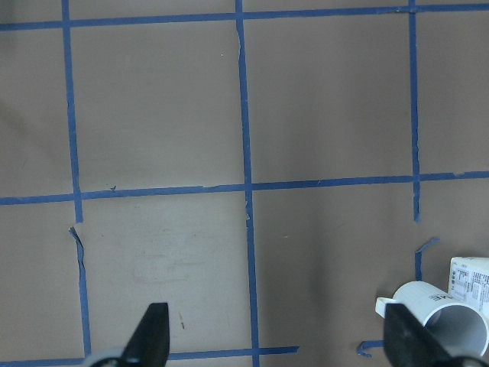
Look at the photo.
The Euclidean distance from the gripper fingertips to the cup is forty-three centimetres.
